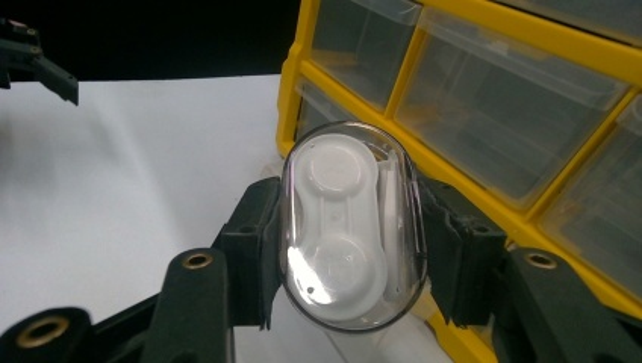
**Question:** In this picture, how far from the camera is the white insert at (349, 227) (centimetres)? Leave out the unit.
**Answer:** 8

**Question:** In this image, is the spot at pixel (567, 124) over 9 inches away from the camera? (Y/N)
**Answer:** N

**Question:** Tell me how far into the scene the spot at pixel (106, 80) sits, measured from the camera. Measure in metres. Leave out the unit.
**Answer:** 0.49

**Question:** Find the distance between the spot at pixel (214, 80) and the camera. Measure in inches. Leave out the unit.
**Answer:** 20

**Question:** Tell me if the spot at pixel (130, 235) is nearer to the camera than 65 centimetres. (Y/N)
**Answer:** Y

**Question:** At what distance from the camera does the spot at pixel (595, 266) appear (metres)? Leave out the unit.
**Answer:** 0.17

